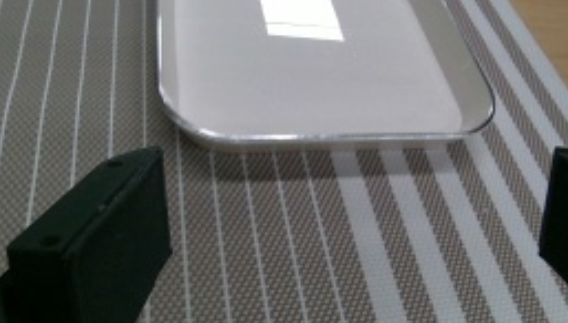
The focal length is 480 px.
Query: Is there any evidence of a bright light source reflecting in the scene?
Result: Yes, a bright white patch of reflected light appears on the shiny surface near the top of the image.
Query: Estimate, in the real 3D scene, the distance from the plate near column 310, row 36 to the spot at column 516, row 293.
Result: Around 15.3 cm, point to point.
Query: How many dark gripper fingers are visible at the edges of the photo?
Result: Two
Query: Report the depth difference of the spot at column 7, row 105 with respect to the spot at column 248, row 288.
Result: The spot at column 7, row 105 is 2.8 cm farther back.
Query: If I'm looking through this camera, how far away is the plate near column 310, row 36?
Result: About 24.6 cm from the camera.
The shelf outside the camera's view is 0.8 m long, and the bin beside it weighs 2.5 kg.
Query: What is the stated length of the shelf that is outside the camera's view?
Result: The stated length of the shelf is 0.8 m.
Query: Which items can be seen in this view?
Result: A metal-rimmed tray, a striped woven mat, dark gripper fingers and a bit of a wood-coloured surface
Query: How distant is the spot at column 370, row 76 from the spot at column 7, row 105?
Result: Best guess: 15.9 cm.
